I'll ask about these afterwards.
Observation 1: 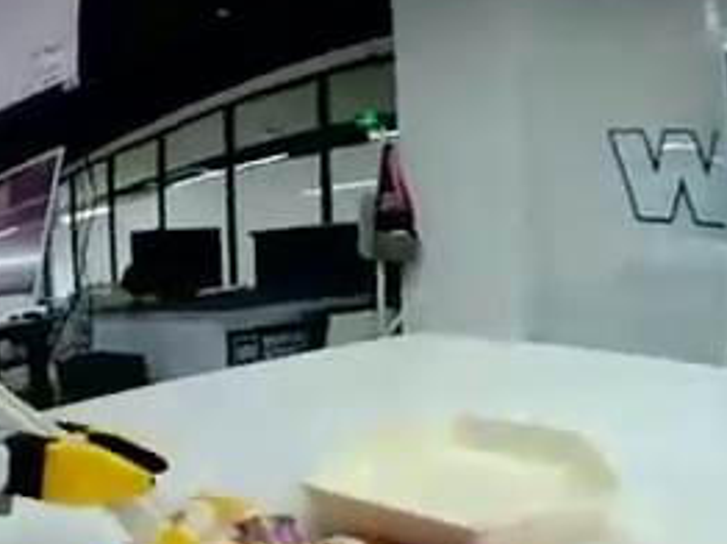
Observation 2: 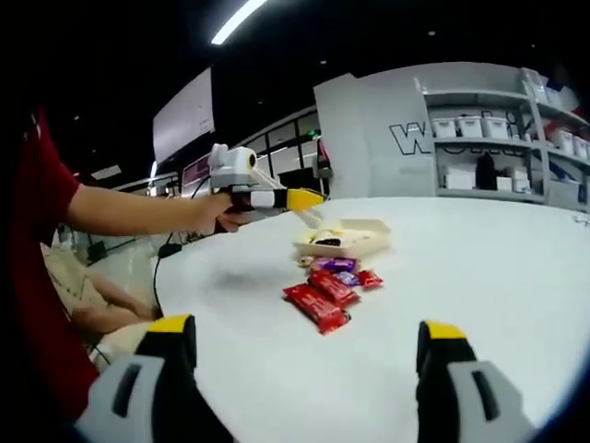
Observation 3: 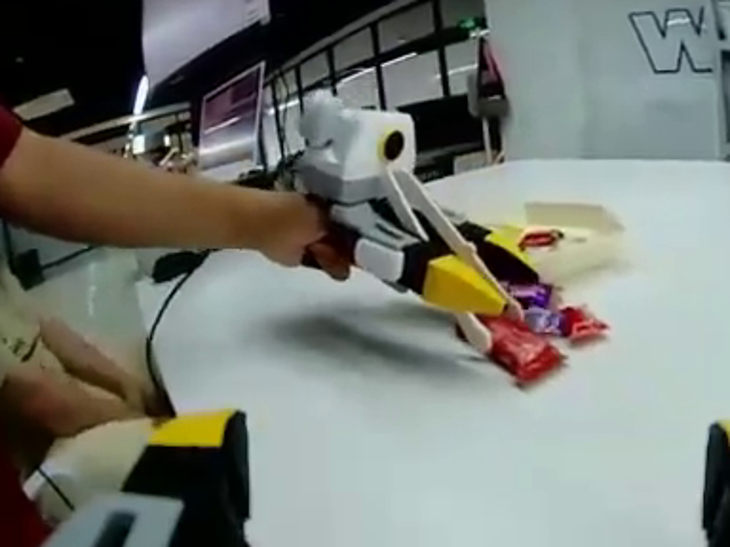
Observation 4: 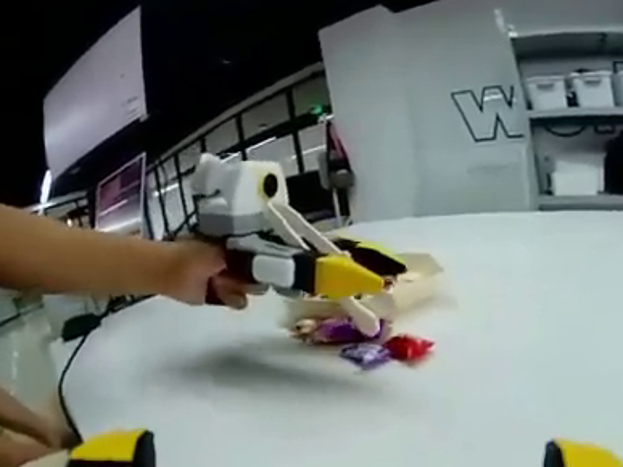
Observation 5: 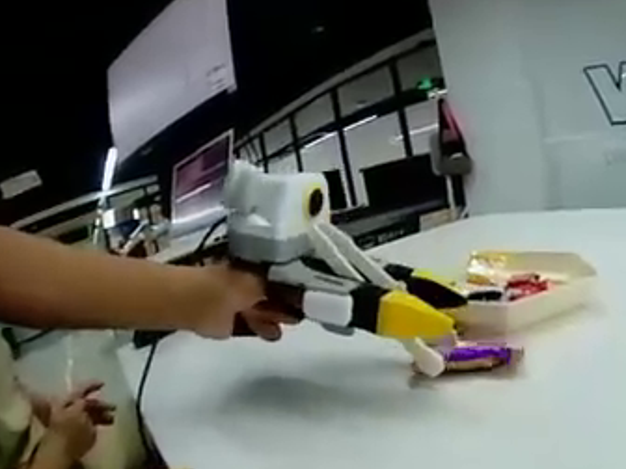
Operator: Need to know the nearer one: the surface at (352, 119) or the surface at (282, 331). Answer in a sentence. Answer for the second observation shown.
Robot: For the surface at (352, 119) versus the surface at (282, 331), closer to the camera is the surface at (282, 331).
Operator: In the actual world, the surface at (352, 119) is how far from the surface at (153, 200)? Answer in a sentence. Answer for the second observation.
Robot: Taking depth into account, the surface at (352, 119) and the surface at (153, 200) are 279 centimetres apart.
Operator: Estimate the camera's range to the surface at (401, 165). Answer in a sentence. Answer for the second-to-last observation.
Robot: Measured from the camera, the surface at (401, 165) is 264 centimetres away.
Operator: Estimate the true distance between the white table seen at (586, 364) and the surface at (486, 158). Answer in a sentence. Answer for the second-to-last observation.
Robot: The surface at (486, 158) lies at a distance from the white table seen at (586, 364) of about 257 centimetres.
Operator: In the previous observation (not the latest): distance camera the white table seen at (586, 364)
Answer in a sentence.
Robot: Measured from the camera, the white table seen at (586, 364) is 17 centimetres away.
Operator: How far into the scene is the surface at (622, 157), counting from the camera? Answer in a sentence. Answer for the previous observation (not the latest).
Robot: Along the camera's viewing axis, the surface at (622, 157) is 154 centimetres out.
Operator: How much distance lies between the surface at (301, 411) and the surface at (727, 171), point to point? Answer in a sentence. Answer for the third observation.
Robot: The vector from the surface at (301, 411) to the surface at (727, 171) has a length of 97 centimetres.
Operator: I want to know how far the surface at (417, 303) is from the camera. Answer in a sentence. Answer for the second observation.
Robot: Seen from the camera, the surface at (417, 303) lies at a depth of 19 centimetres.
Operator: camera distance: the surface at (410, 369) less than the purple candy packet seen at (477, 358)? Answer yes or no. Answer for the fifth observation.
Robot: no
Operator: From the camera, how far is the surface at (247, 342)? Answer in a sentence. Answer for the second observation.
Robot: The photo places the surface at (247, 342) at a depth of 17 centimetres.
